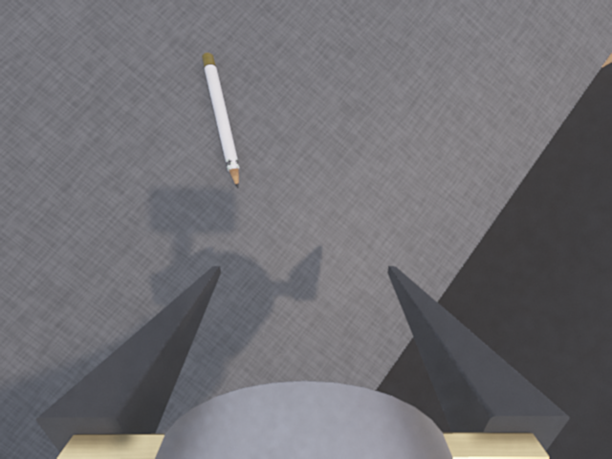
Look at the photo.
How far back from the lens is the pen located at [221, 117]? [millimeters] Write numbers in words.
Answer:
two hundred thirty-two millimetres
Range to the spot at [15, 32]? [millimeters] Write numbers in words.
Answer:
two hundred twenty-six millimetres
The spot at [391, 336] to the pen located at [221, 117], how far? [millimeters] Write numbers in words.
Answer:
two hundred fifty-four millimetres
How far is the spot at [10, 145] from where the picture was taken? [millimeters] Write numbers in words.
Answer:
two hundred twenty-one millimetres
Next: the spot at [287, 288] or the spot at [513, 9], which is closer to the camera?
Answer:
the spot at [287, 288]
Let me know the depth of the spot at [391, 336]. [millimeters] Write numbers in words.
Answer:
two hundred forty-eight millimetres
